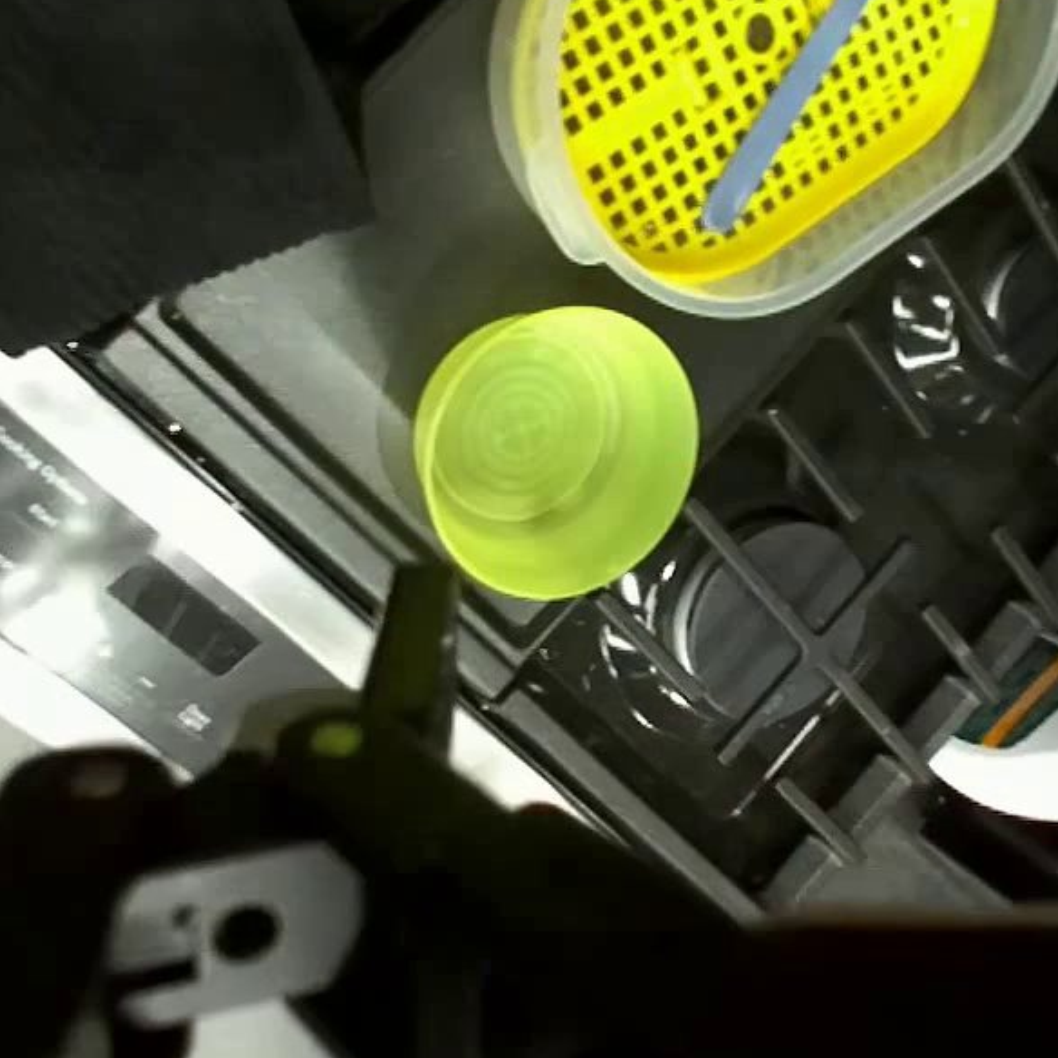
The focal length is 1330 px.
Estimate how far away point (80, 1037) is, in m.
0.081
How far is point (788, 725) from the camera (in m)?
0.733
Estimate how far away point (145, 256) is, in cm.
41.1
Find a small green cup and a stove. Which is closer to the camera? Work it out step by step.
Small green cup: pixel (557, 452), depth: about 56.7 cm
Stove: pixel (769, 609), depth: about 69.1 cm
Comparison: 56.7 < 69.1
Closer: small green cup
